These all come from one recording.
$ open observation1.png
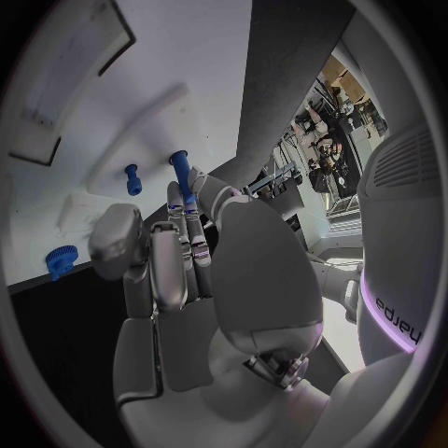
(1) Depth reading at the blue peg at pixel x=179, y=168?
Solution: About 12 cm
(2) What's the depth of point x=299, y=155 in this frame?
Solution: About 236 cm
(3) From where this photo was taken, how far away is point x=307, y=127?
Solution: About 194 cm
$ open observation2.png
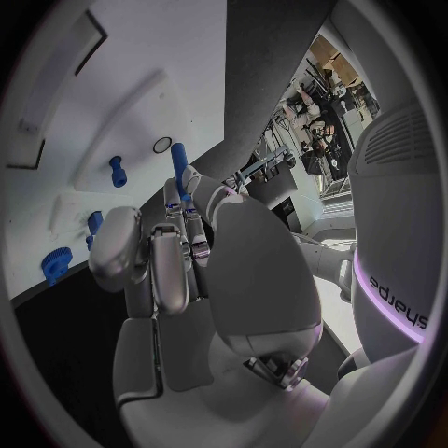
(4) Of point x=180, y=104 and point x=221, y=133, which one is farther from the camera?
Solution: Point x=221, y=133
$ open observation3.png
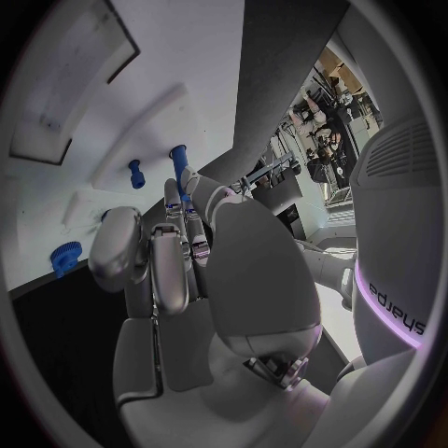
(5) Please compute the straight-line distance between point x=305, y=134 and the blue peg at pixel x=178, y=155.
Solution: About 306 cm
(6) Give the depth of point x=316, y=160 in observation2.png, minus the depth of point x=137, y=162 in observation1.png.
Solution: 208 cm
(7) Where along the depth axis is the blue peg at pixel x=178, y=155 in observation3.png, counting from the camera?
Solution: About 12 cm
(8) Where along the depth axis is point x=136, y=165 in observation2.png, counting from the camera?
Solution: About 11 cm
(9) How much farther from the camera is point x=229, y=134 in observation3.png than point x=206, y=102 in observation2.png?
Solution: 7 cm
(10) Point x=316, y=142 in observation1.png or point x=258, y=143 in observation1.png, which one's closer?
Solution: Point x=258, y=143 in observation1.png
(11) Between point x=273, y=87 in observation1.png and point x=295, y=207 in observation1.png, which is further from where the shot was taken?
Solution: Point x=295, y=207 in observation1.png
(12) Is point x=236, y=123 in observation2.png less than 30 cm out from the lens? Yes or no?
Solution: Yes
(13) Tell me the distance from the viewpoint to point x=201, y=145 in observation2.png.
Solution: About 19 cm
